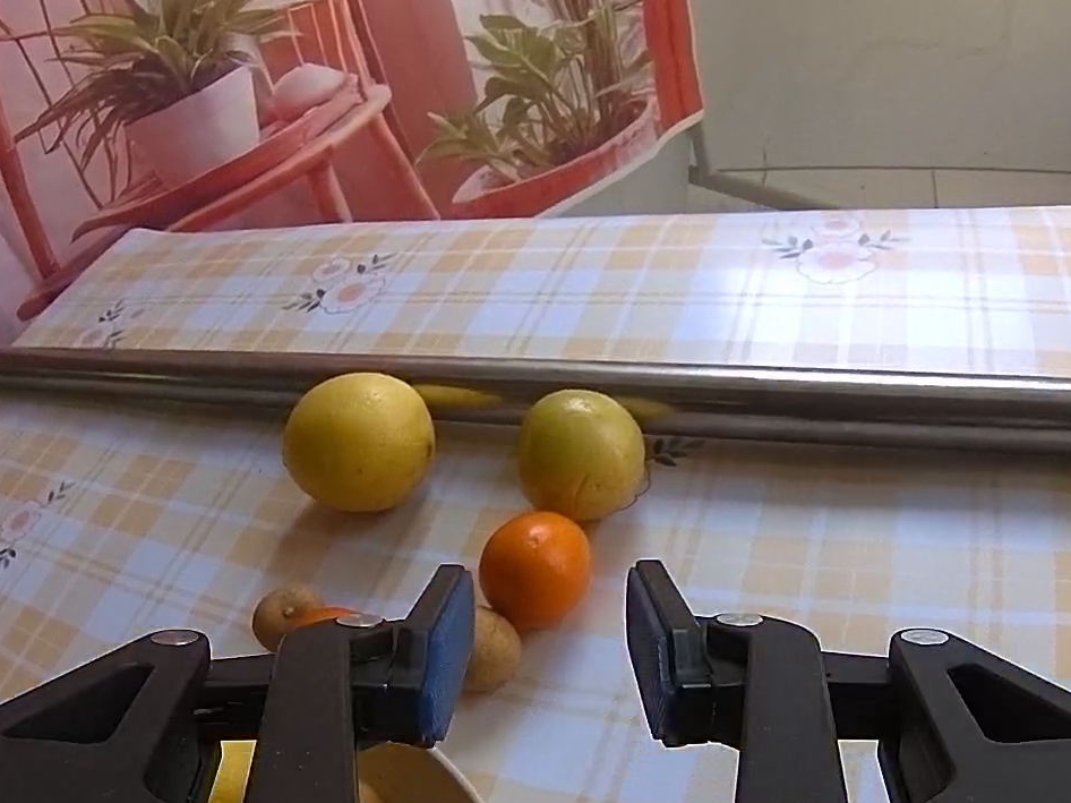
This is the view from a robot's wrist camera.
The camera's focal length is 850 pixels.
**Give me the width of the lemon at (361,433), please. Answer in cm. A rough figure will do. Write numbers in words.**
six centimetres

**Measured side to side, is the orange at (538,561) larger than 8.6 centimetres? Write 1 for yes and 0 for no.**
0

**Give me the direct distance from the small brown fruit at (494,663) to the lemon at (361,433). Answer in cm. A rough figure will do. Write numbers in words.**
ten centimetres

